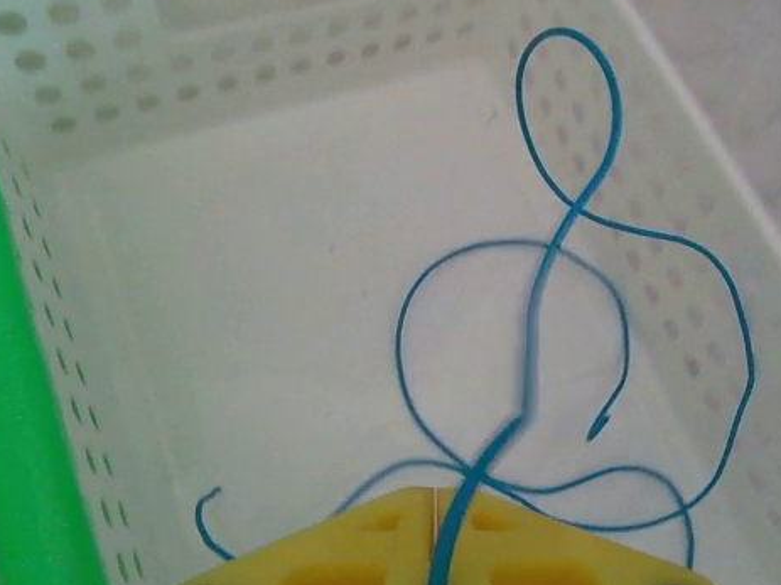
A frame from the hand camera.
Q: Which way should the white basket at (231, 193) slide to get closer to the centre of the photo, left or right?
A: Right.
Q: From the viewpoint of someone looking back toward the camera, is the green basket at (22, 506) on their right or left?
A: Right.
